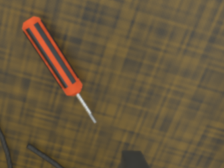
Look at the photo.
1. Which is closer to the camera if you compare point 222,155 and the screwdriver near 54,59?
the screwdriver near 54,59
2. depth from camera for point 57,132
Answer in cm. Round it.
roughly 21 centimetres
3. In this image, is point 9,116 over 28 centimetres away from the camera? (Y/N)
N
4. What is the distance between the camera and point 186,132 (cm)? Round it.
roughly 22 centimetres
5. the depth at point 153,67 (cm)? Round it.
roughly 20 centimetres
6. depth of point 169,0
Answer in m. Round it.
roughly 0.18 metres
